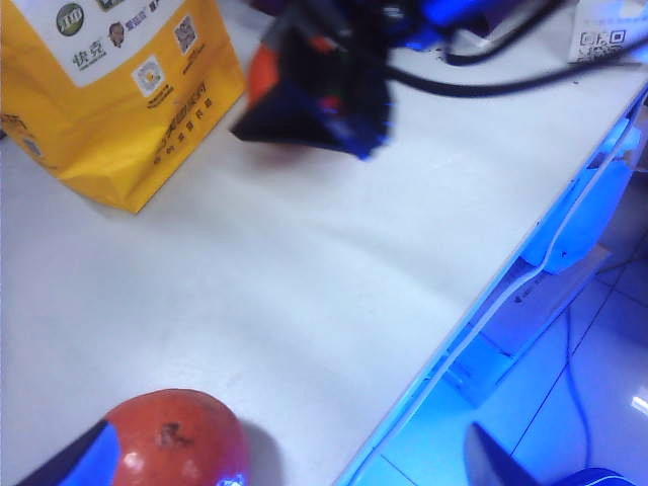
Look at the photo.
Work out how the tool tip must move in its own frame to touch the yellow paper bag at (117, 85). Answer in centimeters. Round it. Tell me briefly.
It's 12 cm left, 3 cm up and 21 cm forward.
